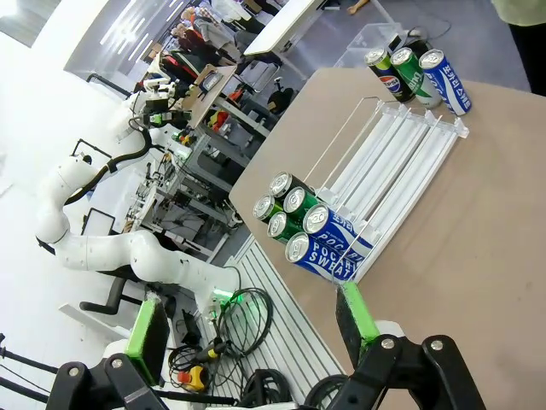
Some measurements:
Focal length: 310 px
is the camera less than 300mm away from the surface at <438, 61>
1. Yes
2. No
2

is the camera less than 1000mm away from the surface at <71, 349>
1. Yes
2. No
2

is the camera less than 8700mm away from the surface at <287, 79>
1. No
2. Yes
2

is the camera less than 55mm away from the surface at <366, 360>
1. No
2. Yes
1

